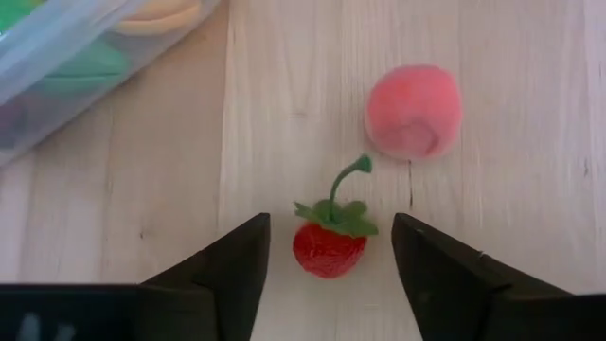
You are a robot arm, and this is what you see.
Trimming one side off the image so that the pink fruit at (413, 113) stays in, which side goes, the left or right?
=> left
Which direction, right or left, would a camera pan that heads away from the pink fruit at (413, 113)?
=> left
